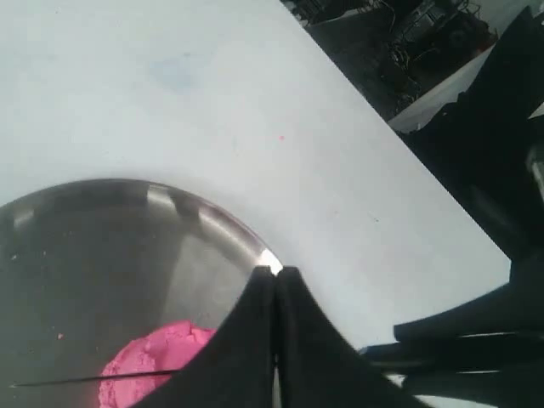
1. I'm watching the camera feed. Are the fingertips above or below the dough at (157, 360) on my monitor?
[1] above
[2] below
[1] above
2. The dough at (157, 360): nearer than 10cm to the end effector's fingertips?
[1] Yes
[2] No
[2] No
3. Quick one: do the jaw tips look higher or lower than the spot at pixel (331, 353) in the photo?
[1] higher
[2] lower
[1] higher
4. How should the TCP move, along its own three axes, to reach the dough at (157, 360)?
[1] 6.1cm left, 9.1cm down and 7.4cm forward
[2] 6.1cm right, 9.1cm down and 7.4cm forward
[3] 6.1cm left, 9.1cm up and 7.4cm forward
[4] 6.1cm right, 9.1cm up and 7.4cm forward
[1] 6.1cm left, 9.1cm down and 7.4cm forward
